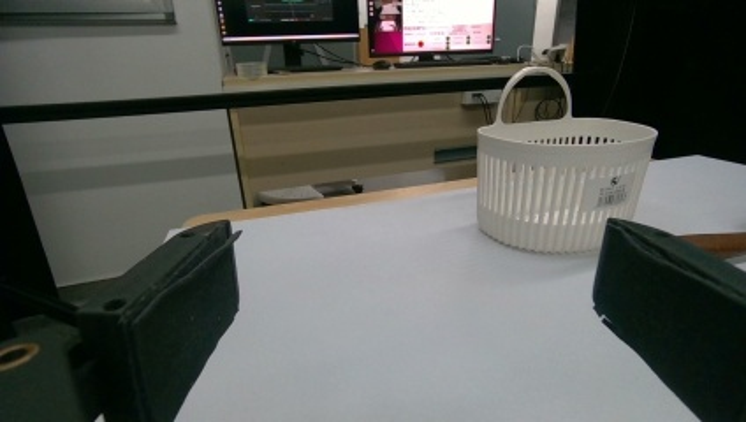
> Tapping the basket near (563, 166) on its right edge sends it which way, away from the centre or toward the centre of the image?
toward the centre
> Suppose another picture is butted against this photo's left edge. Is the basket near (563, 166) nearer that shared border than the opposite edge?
no
